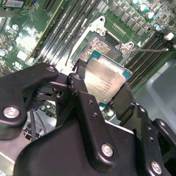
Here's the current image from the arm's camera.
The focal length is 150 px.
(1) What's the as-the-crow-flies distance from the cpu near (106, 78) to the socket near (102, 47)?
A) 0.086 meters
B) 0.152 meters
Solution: A) 0.086 meters
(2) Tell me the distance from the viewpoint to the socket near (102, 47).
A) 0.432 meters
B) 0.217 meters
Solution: B) 0.217 meters
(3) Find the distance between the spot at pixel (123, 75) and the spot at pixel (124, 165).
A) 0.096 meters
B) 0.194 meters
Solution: A) 0.096 meters
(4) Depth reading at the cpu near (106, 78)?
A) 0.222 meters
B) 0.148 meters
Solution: B) 0.148 meters
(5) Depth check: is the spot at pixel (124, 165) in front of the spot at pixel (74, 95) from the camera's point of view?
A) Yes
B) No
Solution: A) Yes
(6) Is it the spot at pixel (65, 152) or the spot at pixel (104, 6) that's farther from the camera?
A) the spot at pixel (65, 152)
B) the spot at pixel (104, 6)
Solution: B) the spot at pixel (104, 6)
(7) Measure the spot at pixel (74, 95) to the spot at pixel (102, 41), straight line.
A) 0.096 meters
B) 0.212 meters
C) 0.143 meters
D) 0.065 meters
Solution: C) 0.143 meters
